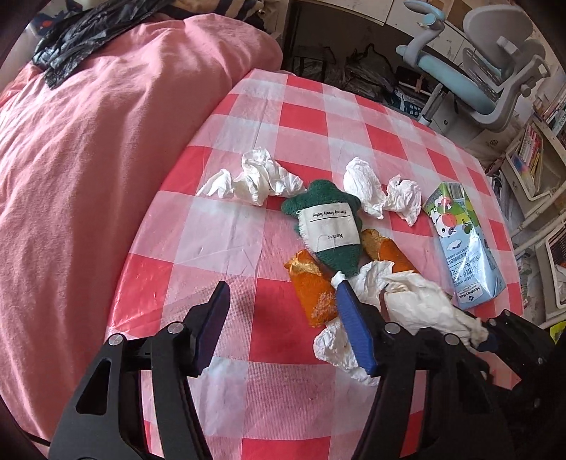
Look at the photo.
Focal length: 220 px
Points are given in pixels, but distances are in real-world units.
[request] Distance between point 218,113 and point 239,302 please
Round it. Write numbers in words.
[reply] Nineteen centimetres
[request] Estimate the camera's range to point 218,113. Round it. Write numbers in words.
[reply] Twenty-one centimetres
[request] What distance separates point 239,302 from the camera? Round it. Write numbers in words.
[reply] Thirteen centimetres
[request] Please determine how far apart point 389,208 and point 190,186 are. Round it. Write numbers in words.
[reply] Seventeen centimetres
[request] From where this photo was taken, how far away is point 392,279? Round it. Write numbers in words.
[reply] Thirteen centimetres
